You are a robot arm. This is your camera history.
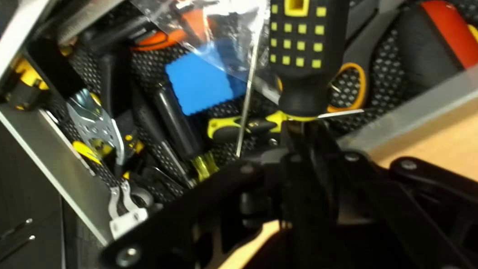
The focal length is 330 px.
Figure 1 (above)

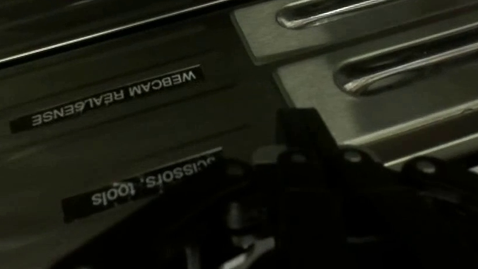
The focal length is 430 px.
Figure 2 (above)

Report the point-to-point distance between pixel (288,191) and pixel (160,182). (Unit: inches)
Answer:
roughly 3.6 in
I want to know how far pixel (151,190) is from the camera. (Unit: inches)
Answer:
roughly 7.2 in
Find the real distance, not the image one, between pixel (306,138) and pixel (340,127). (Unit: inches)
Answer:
roughly 2.0 in
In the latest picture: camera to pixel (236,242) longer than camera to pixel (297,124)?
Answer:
no
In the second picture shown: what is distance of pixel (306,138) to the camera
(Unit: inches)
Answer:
roughly 5.8 in
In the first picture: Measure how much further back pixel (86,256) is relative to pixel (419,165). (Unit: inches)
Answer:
roughly 60.6 in
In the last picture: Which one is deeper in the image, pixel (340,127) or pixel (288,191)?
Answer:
pixel (340,127)
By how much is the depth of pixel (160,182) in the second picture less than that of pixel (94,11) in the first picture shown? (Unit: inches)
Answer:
5.3 in
